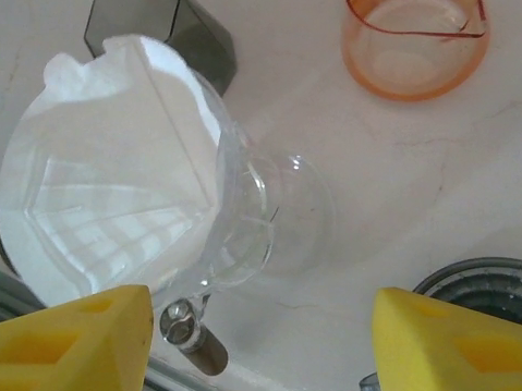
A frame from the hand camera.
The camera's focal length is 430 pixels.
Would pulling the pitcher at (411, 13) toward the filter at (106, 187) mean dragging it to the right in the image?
no
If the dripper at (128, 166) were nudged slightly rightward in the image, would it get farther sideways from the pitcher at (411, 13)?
no
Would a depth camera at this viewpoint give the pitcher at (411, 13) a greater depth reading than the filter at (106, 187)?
yes
